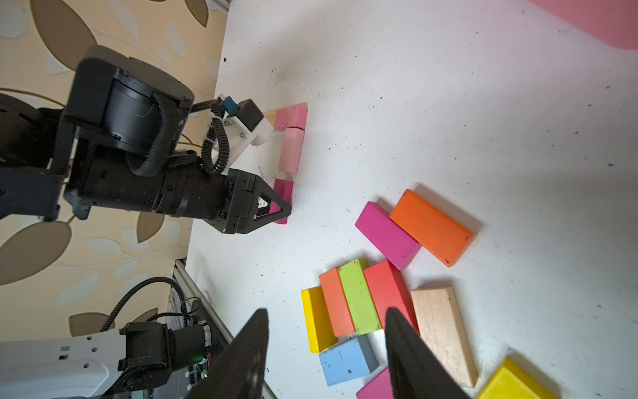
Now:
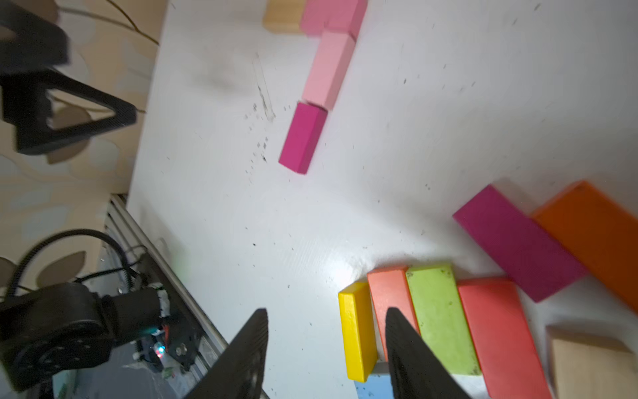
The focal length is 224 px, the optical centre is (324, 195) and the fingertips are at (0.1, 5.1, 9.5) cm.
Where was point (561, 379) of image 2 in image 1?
[418, 315]
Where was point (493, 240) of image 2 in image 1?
[374, 236]
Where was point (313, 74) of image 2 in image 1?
[282, 154]
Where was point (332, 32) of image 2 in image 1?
[289, 129]
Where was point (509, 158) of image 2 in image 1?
[383, 184]
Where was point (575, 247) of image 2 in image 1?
[410, 230]
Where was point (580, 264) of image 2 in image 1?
[413, 240]
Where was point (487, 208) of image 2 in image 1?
[370, 216]
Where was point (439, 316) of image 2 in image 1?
[356, 293]
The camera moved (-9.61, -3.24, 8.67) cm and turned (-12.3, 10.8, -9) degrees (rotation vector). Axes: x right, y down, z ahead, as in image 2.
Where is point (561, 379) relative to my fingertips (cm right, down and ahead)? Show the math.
Match in image 1: (418, 315)
Lens distortion: small
With the camera's turn undone = (418, 315) rotated by (12.3, -10.8, 9) degrees = (352, 263)
Parallax in x = 352 - 561 = -209 px
Pixels from centre = 352 - 324 = 28 px
Depth = (focal length * move right - pixels from centre * move ahead) / parallax = (224 * (-9.61) - 28 * 8.67) / (-209) = (-2152.64 - 242.76) / (-209) = -2395.4 / (-209) = 11.5 cm
Right of the camera ≈ 12.2 cm
Down from the camera ≈ 8.9 cm
Offset = (right, down, depth) - fingertips = (12.2, 8.9, 11.5) - (0.1, 5.1, 9.5) = (12.1, 3.8, 2.0) cm
Would closing now pinch that exact spot? no
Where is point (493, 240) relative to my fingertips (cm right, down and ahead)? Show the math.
Match in image 1: (374, 236)
Lens distortion: small
With the camera's turn undone = (374, 236) rotated by (12.3, -10.8, 9) degrees = (327, 191)
Parallax in x = 327 - 493 = -166 px
Pixels from centre = 327 - 324 = 3 px
Depth = (focal length * move right - pixels from centre * move ahead) / parallax = (224 * (-9.61) - 3 * 8.67) / (-166) = (-2152.64 - 26.01) / (-166) = -2178.65 / (-166) = 13.1 cm
Right of the camera = (x - centre x) * depth / focal length = (493 - 324) * 13.1 / 224 = 9.9 cm
Down from the camera = (y - centre y) * depth / focal length = (240 - 195) * 13.1 / 224 = 2.6 cm
Offset = (right, down, depth) - fingertips = (9.9, 2.6, 13.1) - (0.1, 5.1, 9.5) = (9.8, -2.5, 3.6) cm
Would closing now pinch that exact spot? no
